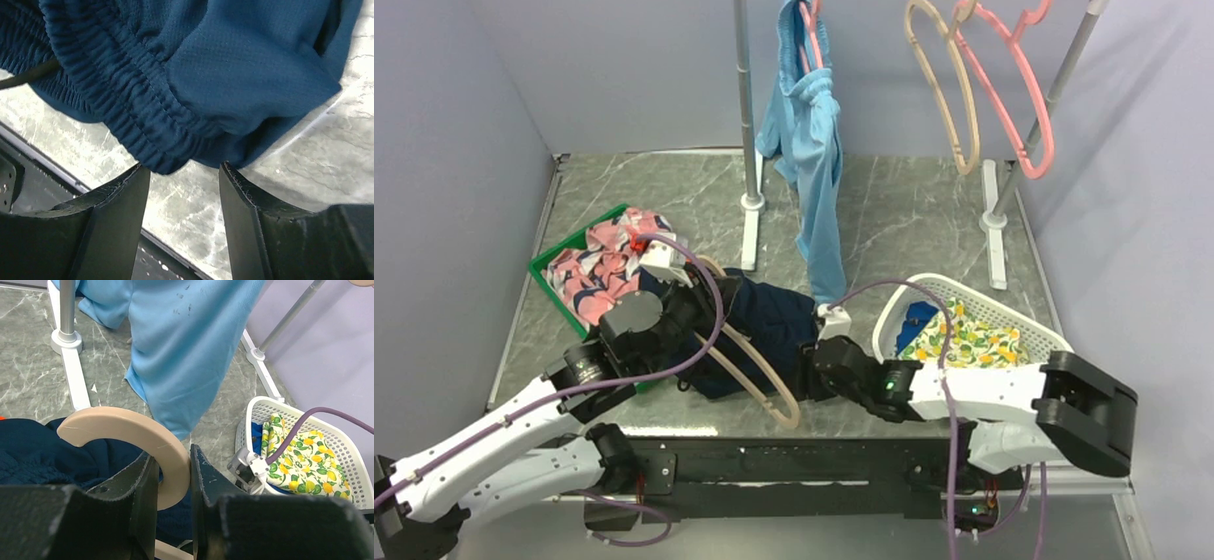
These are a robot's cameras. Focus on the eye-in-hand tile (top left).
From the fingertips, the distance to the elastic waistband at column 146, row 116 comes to 5.0 cm.
